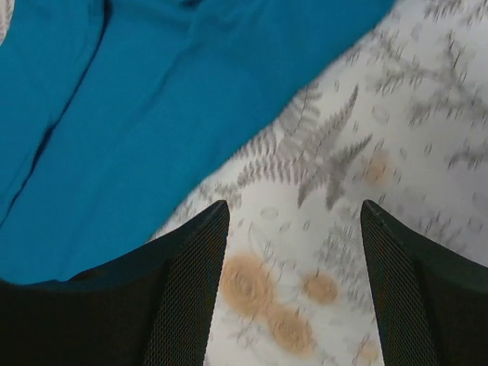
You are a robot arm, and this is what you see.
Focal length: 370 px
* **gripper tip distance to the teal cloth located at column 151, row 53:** 17.5 centimeters.
